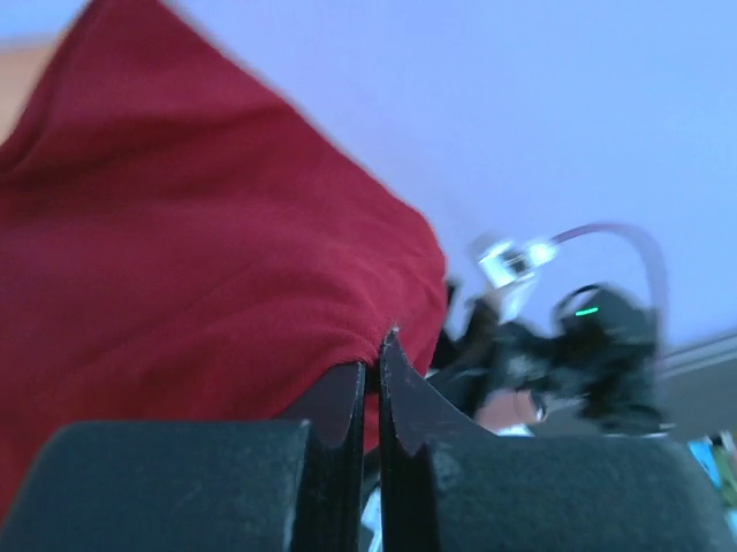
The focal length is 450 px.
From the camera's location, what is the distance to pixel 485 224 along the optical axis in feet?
2.461

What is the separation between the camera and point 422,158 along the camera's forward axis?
72.1 centimetres

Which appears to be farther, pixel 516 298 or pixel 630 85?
pixel 630 85

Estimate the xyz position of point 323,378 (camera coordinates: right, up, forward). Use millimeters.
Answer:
(-12, -22, 101)

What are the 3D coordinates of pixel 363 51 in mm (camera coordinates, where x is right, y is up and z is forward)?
(-19, 338, 661)

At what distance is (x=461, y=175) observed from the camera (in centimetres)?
71.7

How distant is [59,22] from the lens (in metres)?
0.661

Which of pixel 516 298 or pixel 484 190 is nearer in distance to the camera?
pixel 516 298

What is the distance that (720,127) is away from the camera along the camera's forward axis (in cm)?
60.1

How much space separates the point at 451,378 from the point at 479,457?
0.349 m

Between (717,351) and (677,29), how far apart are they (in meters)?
0.560

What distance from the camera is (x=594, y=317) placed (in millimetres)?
362

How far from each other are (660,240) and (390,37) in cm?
51.9

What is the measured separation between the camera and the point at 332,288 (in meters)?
0.144

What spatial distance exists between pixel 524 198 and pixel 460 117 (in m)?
0.163

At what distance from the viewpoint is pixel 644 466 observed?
3.1cm

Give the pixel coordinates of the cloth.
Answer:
(185,254)
